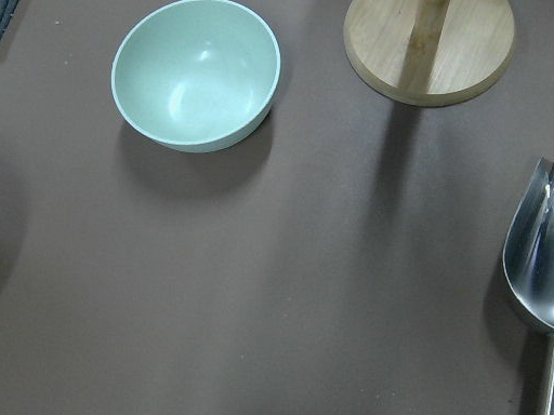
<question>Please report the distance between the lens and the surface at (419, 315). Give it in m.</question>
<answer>Around 0.367 m</answer>
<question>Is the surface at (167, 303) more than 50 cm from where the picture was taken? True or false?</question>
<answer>False</answer>
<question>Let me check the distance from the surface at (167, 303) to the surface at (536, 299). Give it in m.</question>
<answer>Around 0.269 m</answer>
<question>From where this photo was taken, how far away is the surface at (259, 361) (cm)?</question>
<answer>Around 37.0 cm</answer>
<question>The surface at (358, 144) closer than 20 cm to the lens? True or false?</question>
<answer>False</answer>
